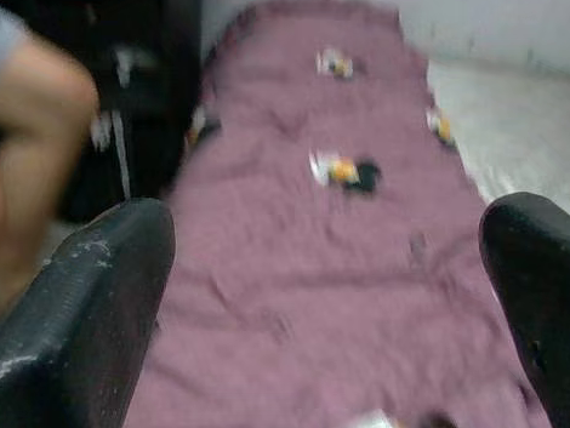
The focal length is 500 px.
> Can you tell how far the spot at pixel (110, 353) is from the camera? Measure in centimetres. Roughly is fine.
7
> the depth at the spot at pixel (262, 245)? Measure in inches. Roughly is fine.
26
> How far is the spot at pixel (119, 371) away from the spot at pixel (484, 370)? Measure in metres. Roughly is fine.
0.53
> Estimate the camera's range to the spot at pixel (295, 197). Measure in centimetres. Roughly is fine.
76
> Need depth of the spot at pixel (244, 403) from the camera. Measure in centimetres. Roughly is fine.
46
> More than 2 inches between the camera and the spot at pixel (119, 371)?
yes
